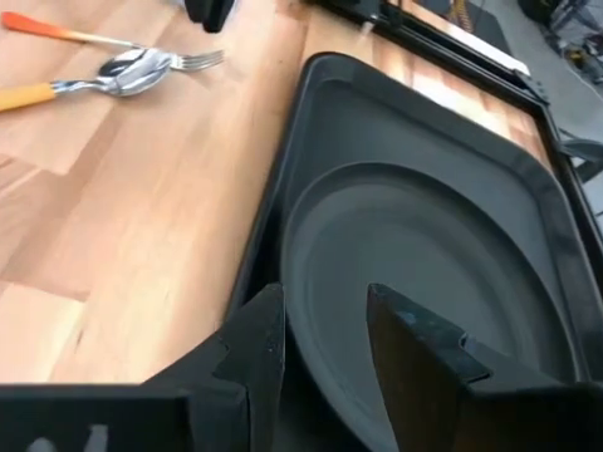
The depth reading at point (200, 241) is 0.28 metres.
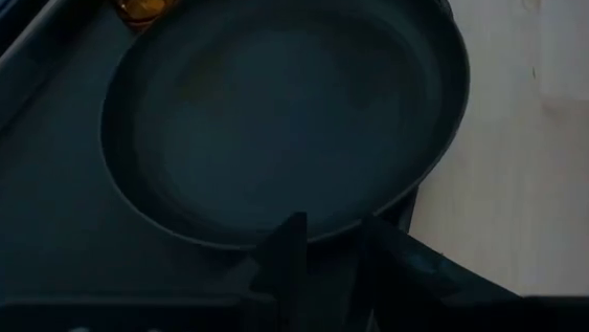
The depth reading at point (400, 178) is 0.20 metres.
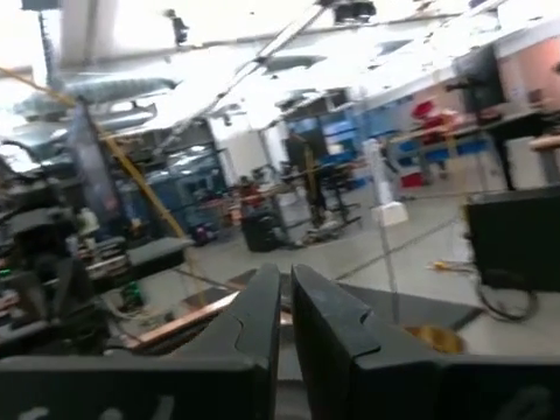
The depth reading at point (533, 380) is 0.04 metres.
